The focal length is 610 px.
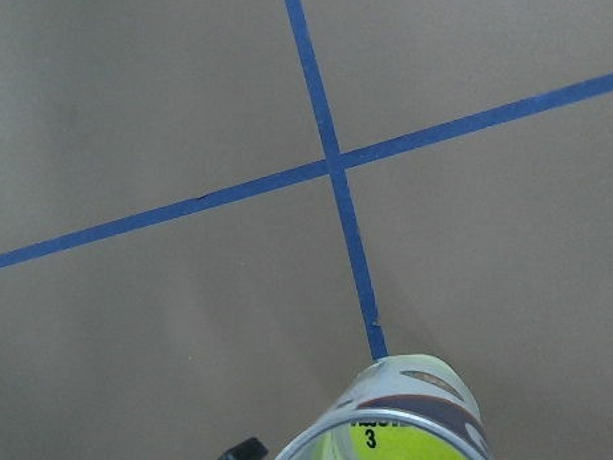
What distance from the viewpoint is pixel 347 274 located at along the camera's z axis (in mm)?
380

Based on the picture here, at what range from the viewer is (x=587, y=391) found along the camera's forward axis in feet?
1.124

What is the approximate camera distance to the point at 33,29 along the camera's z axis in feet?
1.465

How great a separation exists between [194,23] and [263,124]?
0.282 feet

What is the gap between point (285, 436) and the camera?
0.383 m

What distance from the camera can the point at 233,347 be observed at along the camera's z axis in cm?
39.5

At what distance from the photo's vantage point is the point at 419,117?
37.5 centimetres

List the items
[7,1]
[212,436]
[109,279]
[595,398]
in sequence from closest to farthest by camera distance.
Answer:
[595,398], [212,436], [109,279], [7,1]

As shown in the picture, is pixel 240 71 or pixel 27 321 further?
pixel 27 321

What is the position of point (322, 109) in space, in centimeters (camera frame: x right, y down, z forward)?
(1.0, -7.6, 39.0)

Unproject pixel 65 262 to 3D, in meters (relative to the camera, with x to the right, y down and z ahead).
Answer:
(-0.170, 0.023, 0.429)

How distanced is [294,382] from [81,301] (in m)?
0.162

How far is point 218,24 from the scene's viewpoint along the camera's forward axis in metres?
0.411

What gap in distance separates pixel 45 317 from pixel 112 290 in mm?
57

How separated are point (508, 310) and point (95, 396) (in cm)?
27.9

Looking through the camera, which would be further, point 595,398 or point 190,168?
point 190,168

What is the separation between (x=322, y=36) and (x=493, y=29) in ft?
0.339

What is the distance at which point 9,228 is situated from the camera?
442 millimetres

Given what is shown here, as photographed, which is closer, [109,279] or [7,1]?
[109,279]

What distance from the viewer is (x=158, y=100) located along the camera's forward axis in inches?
16.48

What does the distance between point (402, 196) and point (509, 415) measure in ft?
0.468

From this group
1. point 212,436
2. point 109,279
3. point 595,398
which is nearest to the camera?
point 595,398

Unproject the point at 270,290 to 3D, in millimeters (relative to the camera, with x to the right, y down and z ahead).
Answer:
(-23, 39, 392)
